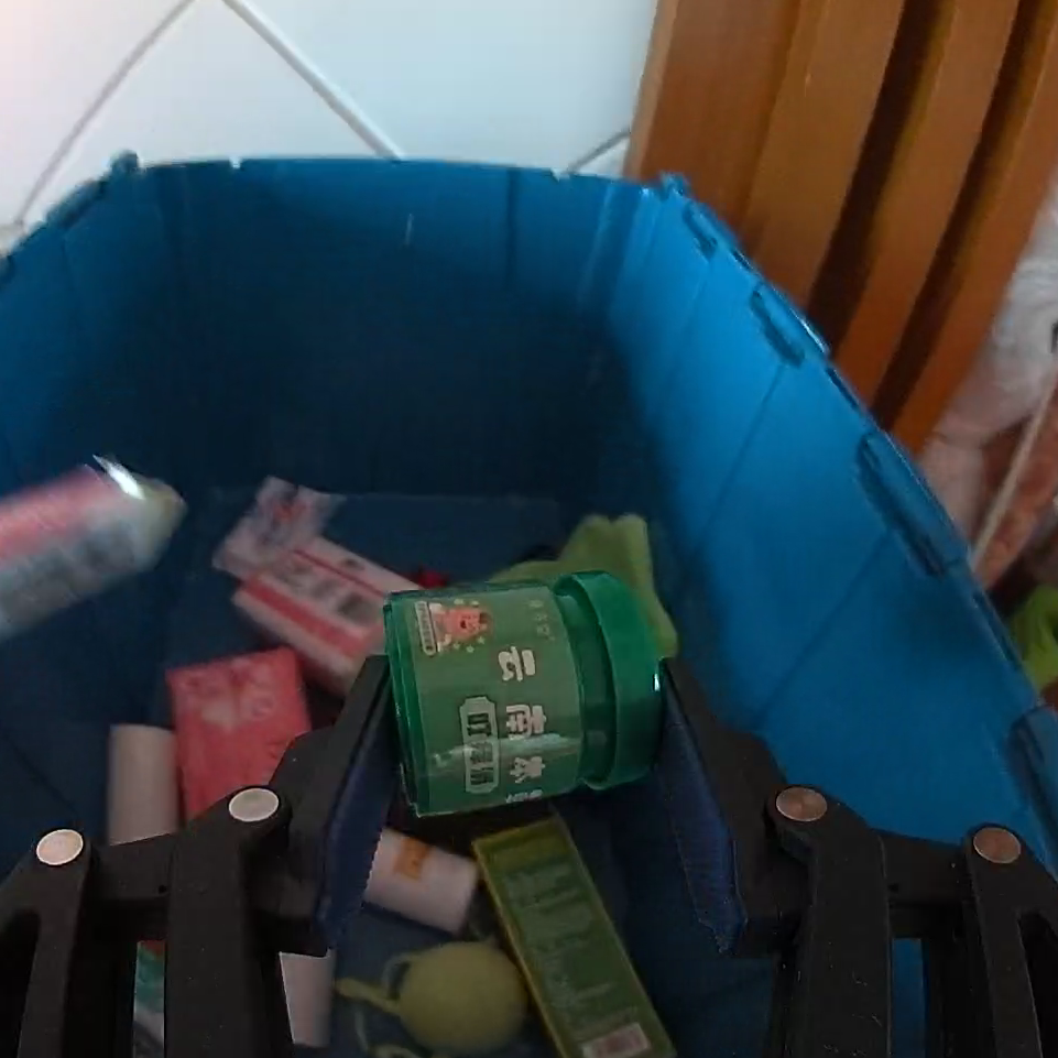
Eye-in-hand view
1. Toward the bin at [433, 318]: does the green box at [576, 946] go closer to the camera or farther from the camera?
farther
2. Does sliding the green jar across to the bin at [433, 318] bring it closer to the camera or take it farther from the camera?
farther
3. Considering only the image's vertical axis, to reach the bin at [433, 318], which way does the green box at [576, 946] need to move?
up
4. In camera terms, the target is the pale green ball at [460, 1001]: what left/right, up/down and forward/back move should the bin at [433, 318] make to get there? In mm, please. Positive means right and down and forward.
[38, 383, -224]
